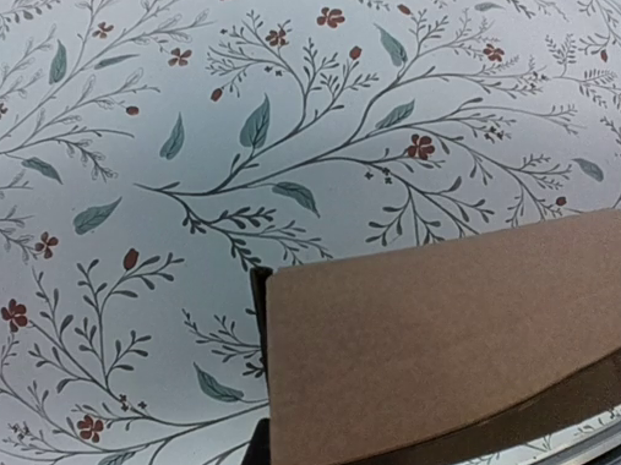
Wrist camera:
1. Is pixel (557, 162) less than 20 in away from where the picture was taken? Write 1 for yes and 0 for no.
1
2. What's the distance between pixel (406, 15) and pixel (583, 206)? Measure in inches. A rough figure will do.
Around 6 in
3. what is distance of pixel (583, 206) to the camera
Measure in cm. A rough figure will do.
Around 22 cm
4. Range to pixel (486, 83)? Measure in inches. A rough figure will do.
Around 9 in
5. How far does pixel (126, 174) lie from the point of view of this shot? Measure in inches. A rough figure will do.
Around 8 in
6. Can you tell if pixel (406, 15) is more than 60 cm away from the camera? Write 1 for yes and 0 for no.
0
